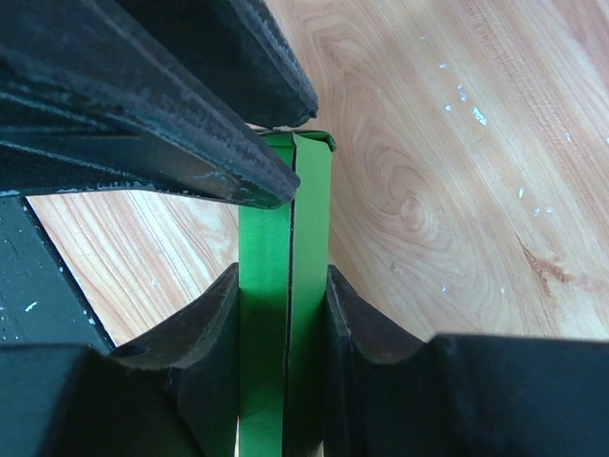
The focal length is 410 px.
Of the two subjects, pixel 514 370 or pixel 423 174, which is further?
pixel 423 174

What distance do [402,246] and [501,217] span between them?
4.4cm

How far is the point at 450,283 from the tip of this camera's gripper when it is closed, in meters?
0.092

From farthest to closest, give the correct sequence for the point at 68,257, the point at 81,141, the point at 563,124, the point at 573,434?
the point at 68,257, the point at 563,124, the point at 81,141, the point at 573,434

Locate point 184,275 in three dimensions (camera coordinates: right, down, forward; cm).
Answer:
(-6.1, 2.4, 20.3)

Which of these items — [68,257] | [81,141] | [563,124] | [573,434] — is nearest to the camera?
[573,434]

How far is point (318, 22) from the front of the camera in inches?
7.21

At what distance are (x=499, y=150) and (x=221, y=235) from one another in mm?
132

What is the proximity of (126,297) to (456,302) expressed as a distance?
0.163m

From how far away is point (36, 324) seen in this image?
212 millimetres

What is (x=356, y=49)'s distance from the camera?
0.183 metres

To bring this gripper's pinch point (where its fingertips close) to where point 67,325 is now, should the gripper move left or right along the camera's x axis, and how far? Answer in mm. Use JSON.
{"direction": "left", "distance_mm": 113}

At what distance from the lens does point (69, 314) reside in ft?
0.691

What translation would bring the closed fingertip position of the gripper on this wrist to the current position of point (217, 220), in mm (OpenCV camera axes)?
(-28, -21, 49)

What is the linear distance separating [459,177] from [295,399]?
0.416 ft

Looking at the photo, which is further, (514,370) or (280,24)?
(280,24)

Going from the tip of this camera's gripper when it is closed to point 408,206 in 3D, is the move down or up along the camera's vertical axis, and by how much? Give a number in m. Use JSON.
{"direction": "up", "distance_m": 0.027}

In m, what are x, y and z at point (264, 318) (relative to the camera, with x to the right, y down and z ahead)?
(-0.010, 0.023, 0.105)

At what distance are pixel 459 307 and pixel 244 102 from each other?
0.496 ft

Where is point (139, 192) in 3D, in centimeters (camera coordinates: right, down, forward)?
(-8.3, -1.8, 20.1)

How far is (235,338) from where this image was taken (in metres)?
0.104

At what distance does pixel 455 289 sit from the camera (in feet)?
0.625

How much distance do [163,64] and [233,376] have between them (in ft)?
0.259

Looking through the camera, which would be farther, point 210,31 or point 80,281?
point 80,281

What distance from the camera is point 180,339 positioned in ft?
0.256

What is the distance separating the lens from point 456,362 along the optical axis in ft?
0.112

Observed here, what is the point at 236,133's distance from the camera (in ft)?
0.197
